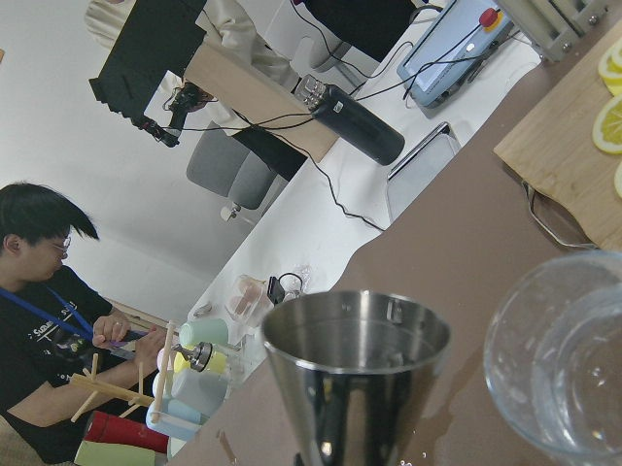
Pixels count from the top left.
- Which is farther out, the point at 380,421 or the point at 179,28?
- The more distant is the point at 179,28.
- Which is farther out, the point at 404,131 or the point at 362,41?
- The more distant is the point at 362,41.
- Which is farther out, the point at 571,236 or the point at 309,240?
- The more distant is the point at 309,240.
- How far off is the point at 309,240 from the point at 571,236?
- approx 0.689m
